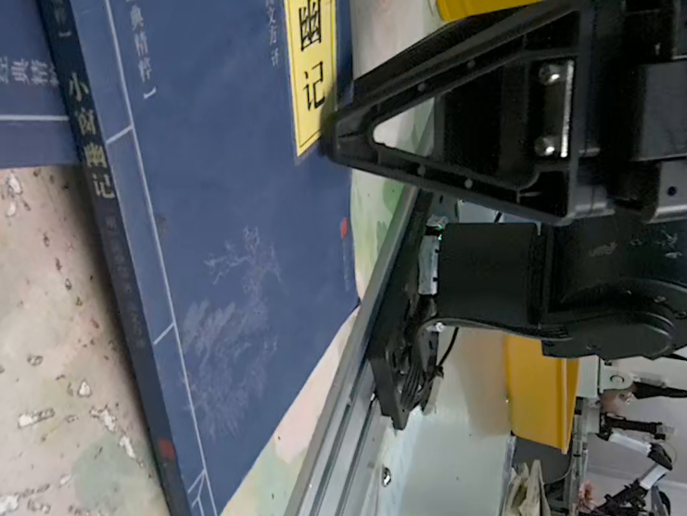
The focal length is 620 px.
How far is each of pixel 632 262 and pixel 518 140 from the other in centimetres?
14.6

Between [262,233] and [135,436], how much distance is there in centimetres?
7.0

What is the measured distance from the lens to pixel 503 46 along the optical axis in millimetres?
225

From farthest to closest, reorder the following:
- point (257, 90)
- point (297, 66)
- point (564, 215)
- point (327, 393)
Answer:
point (327, 393)
point (564, 215)
point (297, 66)
point (257, 90)

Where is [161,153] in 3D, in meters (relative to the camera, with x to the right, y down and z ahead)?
(-0.043, -0.023, 0.143)

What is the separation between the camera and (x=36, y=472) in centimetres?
12.7

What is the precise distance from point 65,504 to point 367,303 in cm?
23.2

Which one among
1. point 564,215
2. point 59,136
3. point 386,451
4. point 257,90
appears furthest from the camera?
point 386,451

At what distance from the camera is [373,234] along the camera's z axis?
14.25 inches

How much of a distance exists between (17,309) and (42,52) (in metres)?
0.051

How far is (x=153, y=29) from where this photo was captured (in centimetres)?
13.5

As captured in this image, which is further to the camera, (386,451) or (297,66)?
(386,451)

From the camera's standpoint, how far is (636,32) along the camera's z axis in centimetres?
22.1

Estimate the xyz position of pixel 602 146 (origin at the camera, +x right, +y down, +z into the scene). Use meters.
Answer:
(0.073, -0.032, 0.226)

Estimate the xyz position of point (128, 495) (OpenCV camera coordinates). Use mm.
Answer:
(-58, 61, 160)

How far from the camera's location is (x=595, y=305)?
0.359 meters

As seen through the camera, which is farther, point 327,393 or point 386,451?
point 386,451

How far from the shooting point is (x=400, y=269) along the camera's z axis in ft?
1.271

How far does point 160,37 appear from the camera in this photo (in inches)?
5.44

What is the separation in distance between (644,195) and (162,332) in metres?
0.152

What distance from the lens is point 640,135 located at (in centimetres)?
21.4

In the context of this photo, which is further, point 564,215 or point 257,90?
point 564,215
